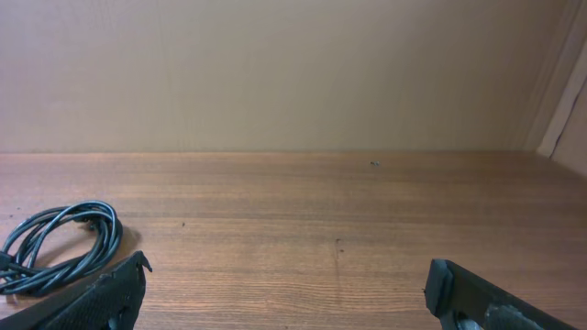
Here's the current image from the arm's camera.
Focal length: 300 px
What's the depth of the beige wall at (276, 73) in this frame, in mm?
568 millimetres
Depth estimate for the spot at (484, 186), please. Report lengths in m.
0.506 metres
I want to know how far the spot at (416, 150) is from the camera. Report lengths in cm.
63.8 centimetres
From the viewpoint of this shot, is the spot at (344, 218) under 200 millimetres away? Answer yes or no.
no
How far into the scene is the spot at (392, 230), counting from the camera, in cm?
40.0 centimetres
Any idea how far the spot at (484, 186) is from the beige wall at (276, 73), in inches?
16.6 inches
